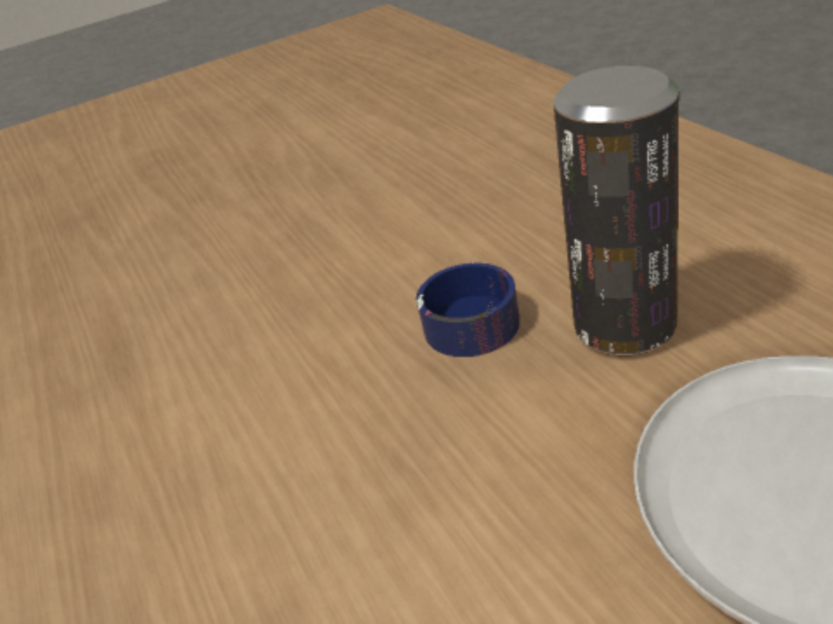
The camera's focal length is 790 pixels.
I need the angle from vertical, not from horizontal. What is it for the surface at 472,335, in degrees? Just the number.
0
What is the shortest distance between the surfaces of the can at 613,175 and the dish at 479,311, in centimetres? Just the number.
3.0
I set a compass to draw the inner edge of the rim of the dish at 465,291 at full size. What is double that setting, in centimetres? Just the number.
4.8
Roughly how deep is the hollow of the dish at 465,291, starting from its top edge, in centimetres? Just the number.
2.1
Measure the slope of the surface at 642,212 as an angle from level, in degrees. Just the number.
90
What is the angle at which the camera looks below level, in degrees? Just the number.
36
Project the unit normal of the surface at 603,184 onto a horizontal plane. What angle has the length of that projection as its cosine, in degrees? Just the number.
0
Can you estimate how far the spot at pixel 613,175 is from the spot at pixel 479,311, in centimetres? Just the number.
13.5
